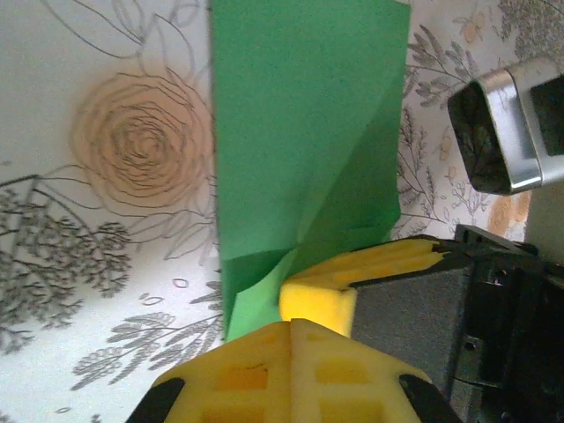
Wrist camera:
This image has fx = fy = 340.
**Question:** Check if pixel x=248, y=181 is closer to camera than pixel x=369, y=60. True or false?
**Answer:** True.

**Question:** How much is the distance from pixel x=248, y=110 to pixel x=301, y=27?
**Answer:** 3.7 centimeters.

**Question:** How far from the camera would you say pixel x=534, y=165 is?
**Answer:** 10.7 centimeters.

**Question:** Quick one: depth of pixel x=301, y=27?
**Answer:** 12.2 centimeters.

